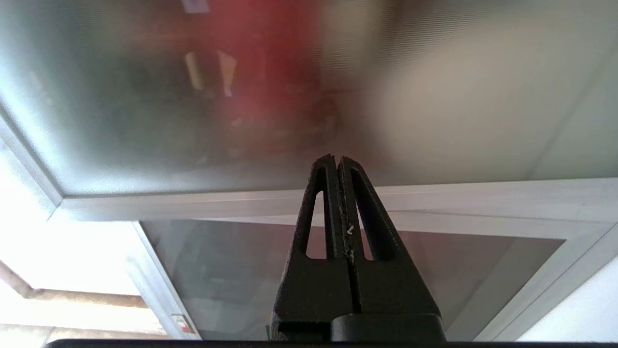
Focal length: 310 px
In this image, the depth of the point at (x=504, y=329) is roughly 562 millimetres.
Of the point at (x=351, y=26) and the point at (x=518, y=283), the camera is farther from the point at (x=518, y=283).
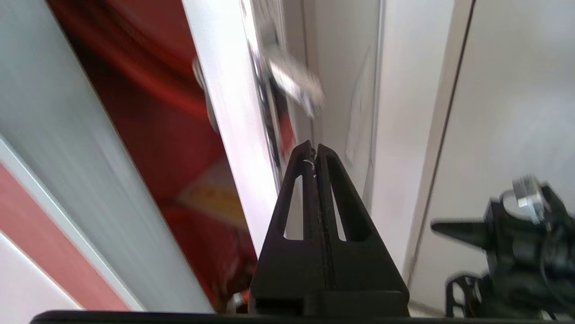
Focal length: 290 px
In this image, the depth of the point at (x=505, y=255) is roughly 367 millimetres.
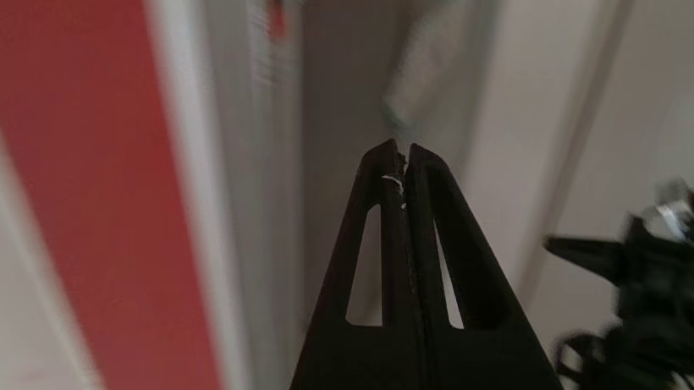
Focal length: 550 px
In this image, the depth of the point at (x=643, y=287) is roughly 491 millimetres.
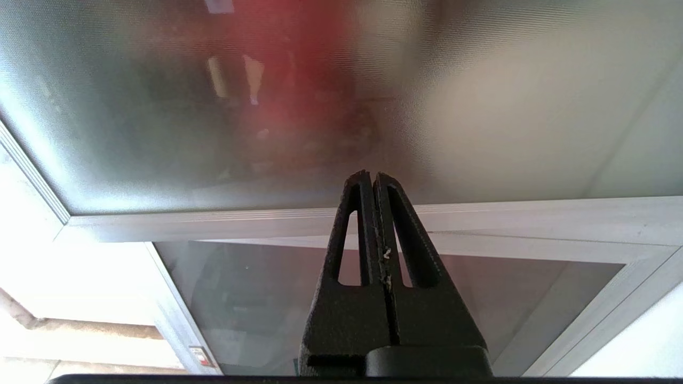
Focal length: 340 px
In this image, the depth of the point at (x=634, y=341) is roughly 452 millimetres.
